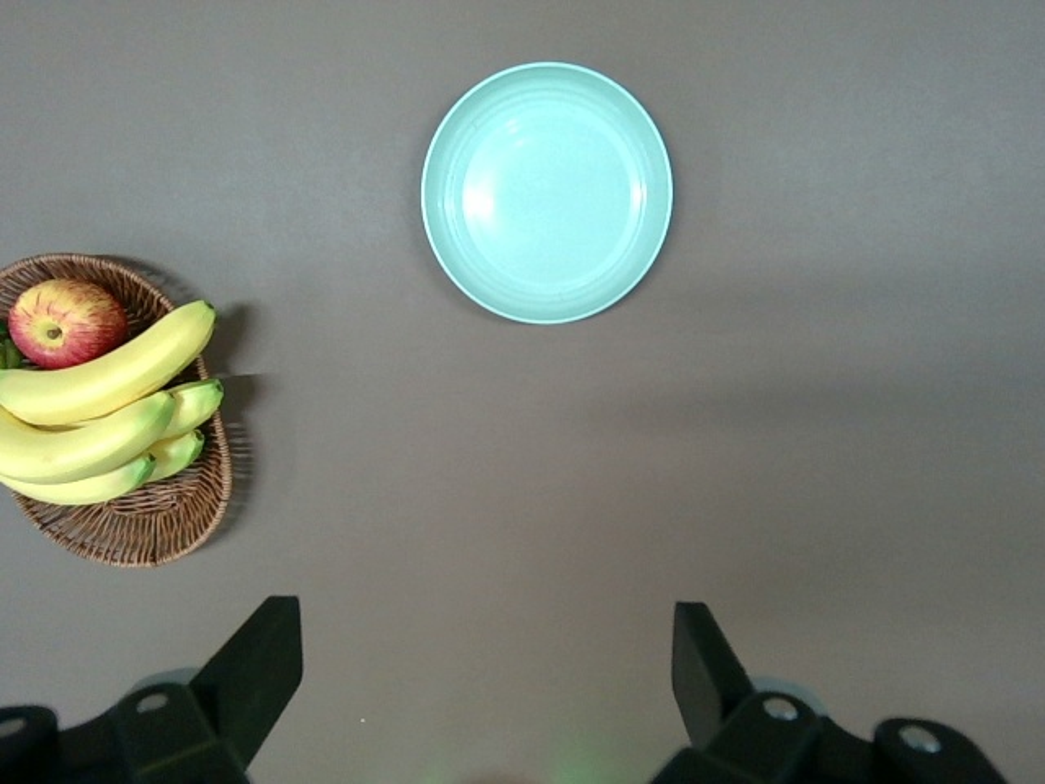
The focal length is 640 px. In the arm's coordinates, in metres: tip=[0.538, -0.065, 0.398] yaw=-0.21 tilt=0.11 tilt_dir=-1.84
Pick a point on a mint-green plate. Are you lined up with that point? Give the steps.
Mint-green plate: at (546, 191)
Going straight down, the gripper lands at: (519, 377)
Offset right in the image ~ 0.024 m
Offset up in the image ~ 0.155 m
Image right, in the arm's axes = (cos(yaw), sin(yaw)) = (cos(-0.21), sin(-0.21)) = (0.978, -0.208)
Image up, in the arm's axes = (-sin(yaw), cos(yaw)) = (0.208, 0.978)
Move = offset right * image right + offset up * image up = 0.024 * (0.978, -0.208) + 0.155 * (0.208, 0.978) = (0.056, 0.147) m
Goal = tip + move = (0.538, -0.065) + (0.056, 0.147) = (0.594, 0.082) m
Distance to move = sqrt(0.056**2 + 0.147**2) = 0.157 m
Lined up (within 0.02 m)? 0.157 >= 0.02, so no
